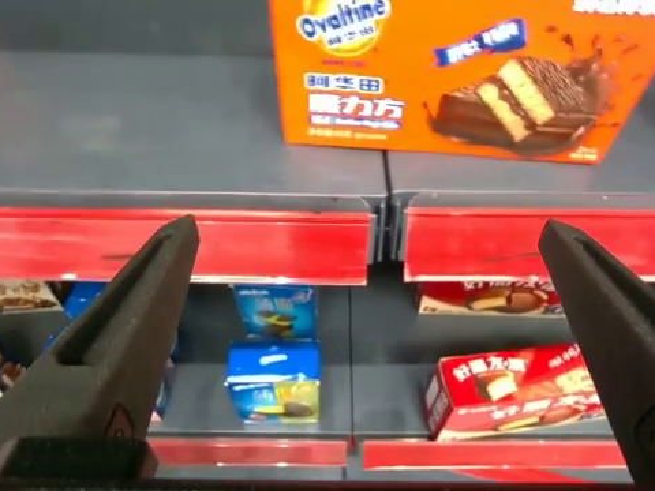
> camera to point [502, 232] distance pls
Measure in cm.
23.1 centimeters.
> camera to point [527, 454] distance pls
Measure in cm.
58.9 centimeters.
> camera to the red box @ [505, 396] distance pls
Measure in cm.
51.7 centimeters.
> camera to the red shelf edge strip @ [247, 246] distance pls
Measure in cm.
23.6 centimeters.
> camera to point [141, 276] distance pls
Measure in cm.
9.8 centimeters.
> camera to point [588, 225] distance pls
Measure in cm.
22.9 centimeters.
